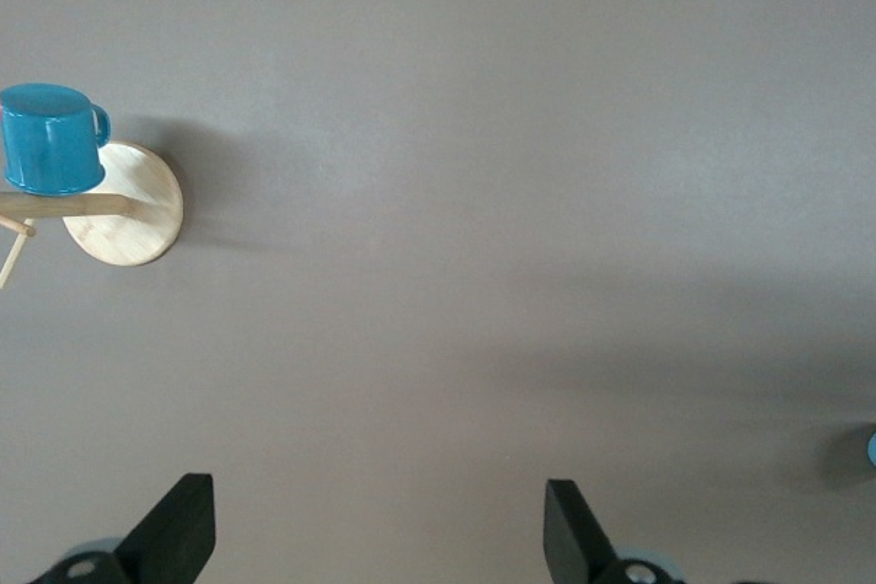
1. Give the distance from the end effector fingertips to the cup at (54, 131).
Distance is 435 millimetres.
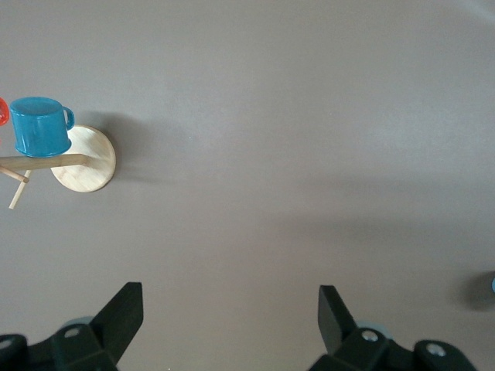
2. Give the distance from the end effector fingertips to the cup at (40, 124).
Distance is 423 millimetres.
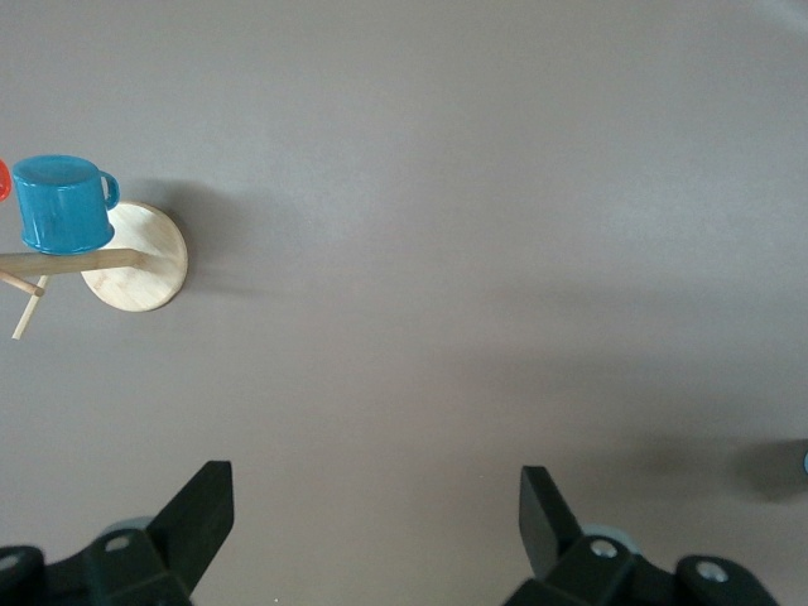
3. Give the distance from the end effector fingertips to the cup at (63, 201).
Distance is 422 millimetres.
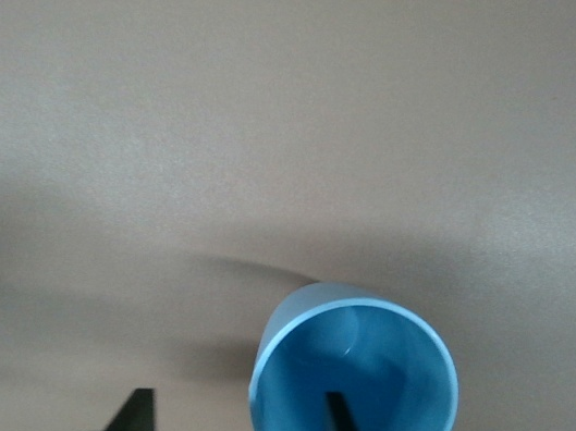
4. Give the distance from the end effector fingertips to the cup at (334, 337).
Distance is 114 millimetres.
